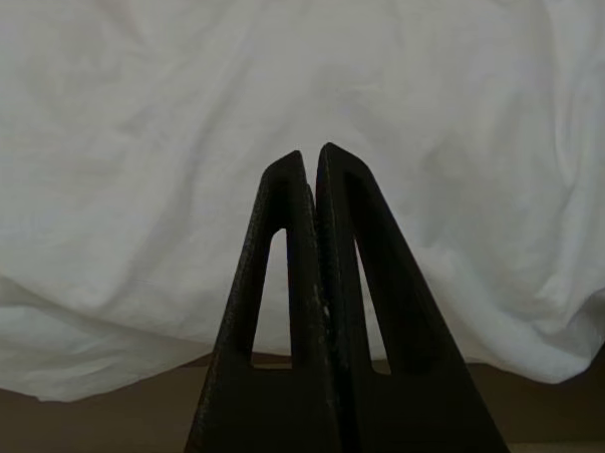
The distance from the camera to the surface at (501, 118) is 16.3 inches.
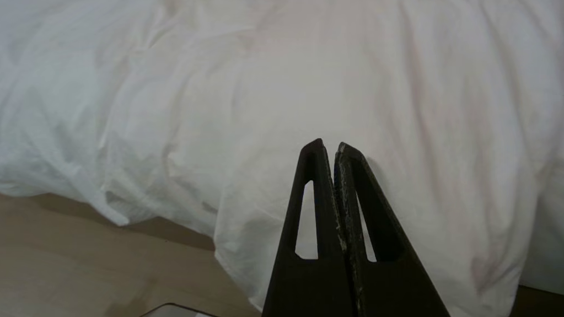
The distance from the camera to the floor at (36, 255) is 47.0 inches.
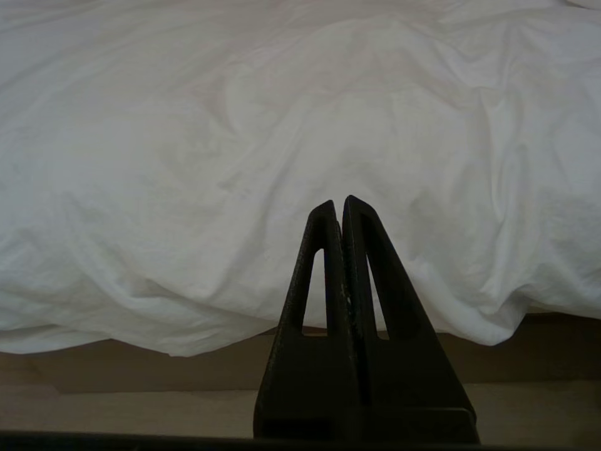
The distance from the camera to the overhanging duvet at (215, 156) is 18.0 inches.
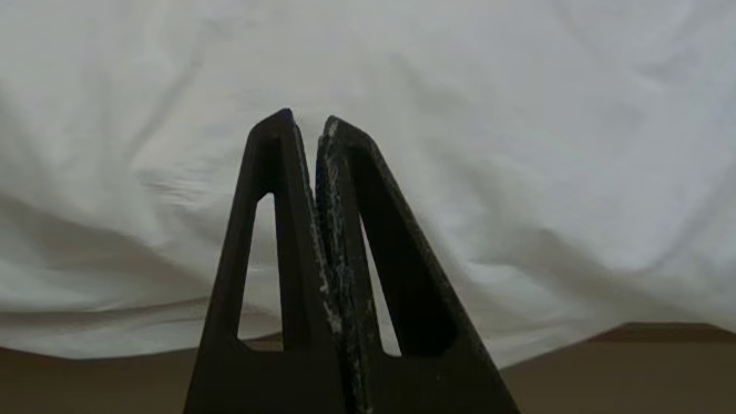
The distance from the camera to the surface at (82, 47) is 15.2 inches.
